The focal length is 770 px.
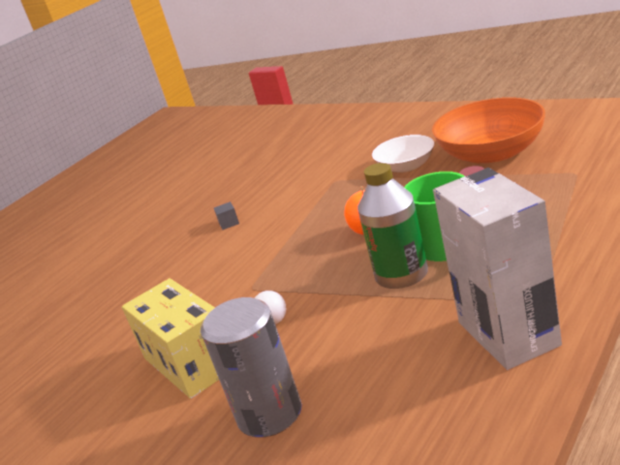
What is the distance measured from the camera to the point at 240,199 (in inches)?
47.50

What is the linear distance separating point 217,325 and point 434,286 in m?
0.289

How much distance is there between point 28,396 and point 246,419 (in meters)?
0.315

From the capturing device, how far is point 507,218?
650 millimetres

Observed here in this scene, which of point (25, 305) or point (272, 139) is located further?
point (272, 139)

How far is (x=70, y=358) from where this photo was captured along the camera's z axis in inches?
36.59

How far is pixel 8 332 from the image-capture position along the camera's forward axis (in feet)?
3.358

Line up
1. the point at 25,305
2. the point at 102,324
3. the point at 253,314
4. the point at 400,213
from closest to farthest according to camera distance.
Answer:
1. the point at 253,314
2. the point at 400,213
3. the point at 102,324
4. the point at 25,305

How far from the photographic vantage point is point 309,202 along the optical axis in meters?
1.134

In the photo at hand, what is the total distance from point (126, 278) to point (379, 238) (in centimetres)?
40.4

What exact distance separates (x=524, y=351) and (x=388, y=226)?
206 mm

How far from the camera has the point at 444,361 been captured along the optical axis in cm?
75.4

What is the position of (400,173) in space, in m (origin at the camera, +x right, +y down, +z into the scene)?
(0.135, -0.087, 1.141)

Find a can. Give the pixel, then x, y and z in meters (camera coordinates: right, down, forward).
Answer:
[252,366], at (-0.051, 0.119, 0.681)

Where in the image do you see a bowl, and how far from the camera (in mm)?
[489, 128], 1168 mm

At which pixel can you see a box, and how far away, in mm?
(173, 335), 774 mm

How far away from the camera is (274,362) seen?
2.276 feet

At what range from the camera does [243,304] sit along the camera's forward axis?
2.316 ft

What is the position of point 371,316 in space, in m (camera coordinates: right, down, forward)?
(0.068, 0.093, 0.850)

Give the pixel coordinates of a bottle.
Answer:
(391, 230)

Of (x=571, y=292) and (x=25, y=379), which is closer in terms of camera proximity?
(x=571, y=292)
